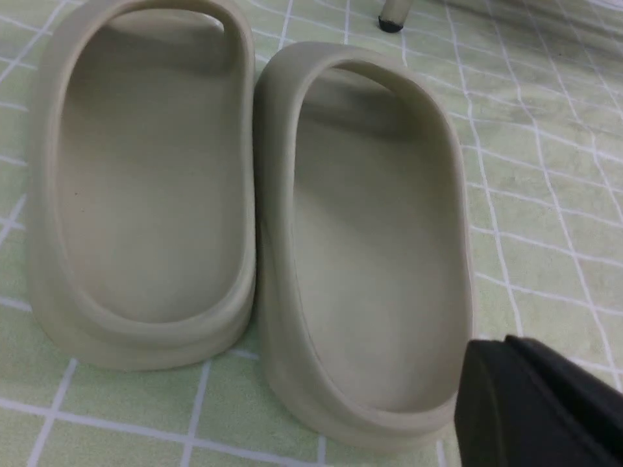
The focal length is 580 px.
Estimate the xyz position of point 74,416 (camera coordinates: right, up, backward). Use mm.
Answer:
(-81, -63, -196)

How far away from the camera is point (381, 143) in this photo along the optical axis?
33.0 cm

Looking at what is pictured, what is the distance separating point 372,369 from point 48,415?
117 mm

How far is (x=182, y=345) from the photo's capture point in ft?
0.67

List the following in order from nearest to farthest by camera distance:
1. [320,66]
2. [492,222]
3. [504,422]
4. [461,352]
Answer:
[504,422], [461,352], [320,66], [492,222]

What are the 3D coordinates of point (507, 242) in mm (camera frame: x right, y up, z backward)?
(109, -5, -336)

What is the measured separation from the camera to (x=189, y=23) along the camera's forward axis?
35.0cm

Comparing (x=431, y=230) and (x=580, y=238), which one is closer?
(x=431, y=230)

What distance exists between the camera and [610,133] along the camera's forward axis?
467 millimetres

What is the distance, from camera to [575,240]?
35.6 cm

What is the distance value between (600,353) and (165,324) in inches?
8.50

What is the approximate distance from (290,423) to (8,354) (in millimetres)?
105

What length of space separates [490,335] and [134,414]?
16.8 centimetres

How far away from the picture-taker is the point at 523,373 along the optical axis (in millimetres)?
103

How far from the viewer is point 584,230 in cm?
36.6

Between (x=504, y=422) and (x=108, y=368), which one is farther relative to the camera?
(x=108, y=368)

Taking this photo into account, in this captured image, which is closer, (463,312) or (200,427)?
(200,427)

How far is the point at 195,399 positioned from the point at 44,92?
146 mm

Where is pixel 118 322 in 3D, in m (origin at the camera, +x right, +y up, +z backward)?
(-0.065, -0.030, -0.194)

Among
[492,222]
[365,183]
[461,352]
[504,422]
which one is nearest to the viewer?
[504,422]

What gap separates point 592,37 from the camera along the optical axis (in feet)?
2.02

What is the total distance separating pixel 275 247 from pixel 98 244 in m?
0.07

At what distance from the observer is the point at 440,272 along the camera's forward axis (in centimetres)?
26.3
